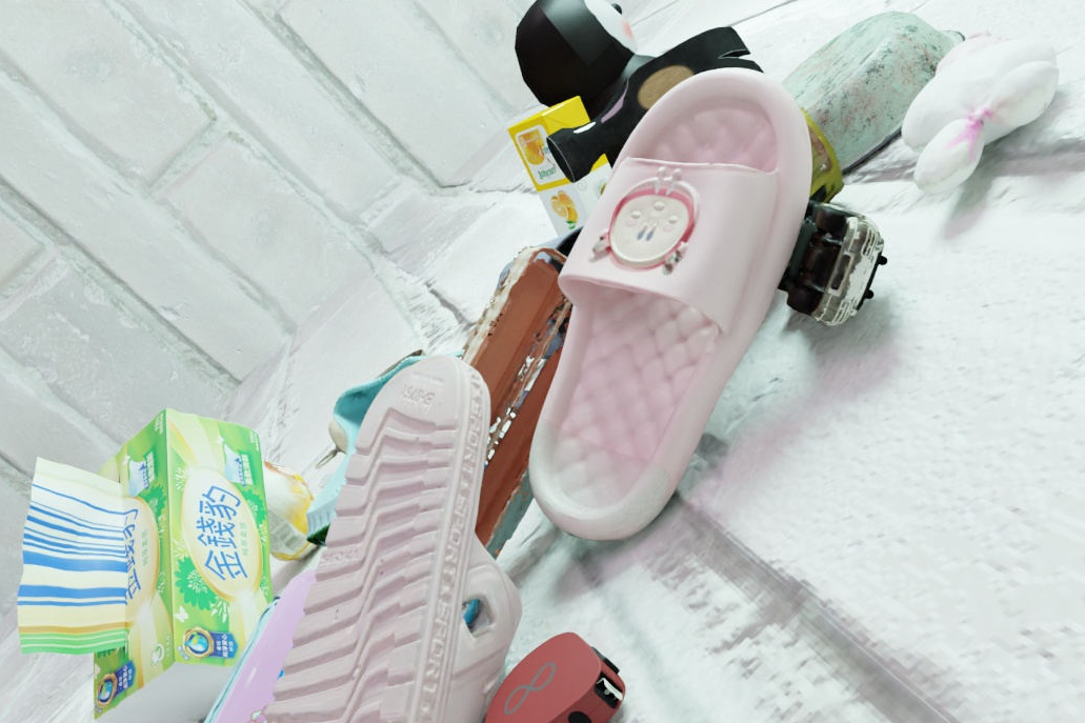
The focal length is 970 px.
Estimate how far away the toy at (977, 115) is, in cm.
45.8
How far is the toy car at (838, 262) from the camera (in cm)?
43.7
